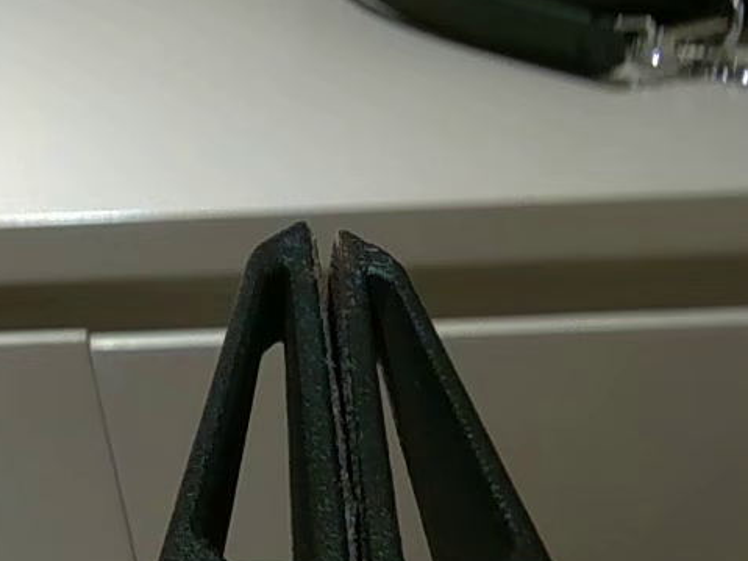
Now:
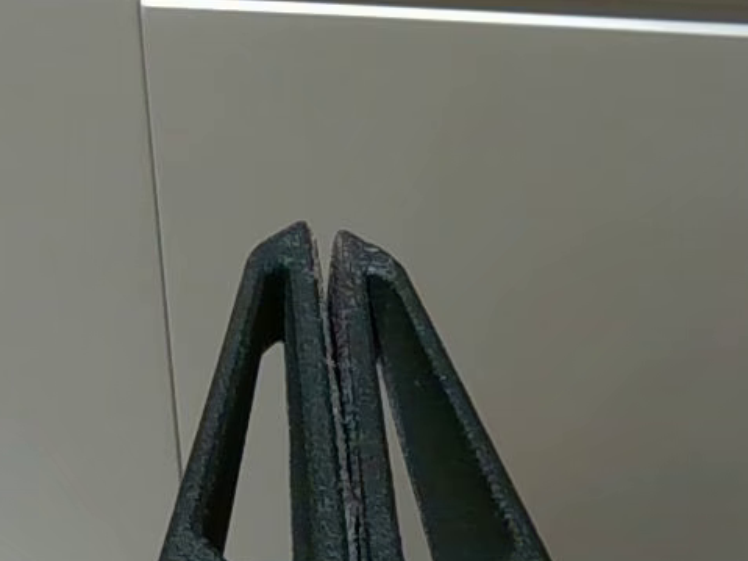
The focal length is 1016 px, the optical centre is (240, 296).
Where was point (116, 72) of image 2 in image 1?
[80, 398]
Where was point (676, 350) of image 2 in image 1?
[580, 556]
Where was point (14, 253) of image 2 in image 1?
[6, 535]
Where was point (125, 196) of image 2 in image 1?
[97, 485]
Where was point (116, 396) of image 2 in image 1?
out of view
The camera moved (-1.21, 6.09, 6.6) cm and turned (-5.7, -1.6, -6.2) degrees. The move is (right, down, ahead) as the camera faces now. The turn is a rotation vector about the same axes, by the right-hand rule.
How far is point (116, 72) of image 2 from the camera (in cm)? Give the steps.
Same point in image 1: (80, 398)
Lens distortion: small
Corrected for the turn = (80, 398) rotated by (5.7, 1.6, 6.2) degrees = (105, 280)
Shift in y = 280 - 72 = 208 px
Pixels from centre = 280 - 296 = -16 px
Depth = (focal length × move down - pixels from centre × move ahead) / shift = (1016 × 6.09 - (-16) × 6.6) / 208 = (6187.44 - (-105.6)) / 208 = 6293.04 / 208 = 30.3 cm
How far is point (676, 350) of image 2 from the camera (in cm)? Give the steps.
Same point in image 1: (580, 556)
Lens distortion: small
Corrected for the turn = (580, 556) rotated by (5.7, 1.6, 6.2) degrees = (580, 489)
Shift in y = 489 - 350 = 139 px
Pixels from centre = 489 - 296 = 193 px
Depth = (focal length × move down - pixels from centre × move ahead) / shift = (1016 × 6.09 - 193 × 6.6) / 139 = (6187.44 - 1273.8) / 139 = 4913.64 / 139 = 35.3 cm
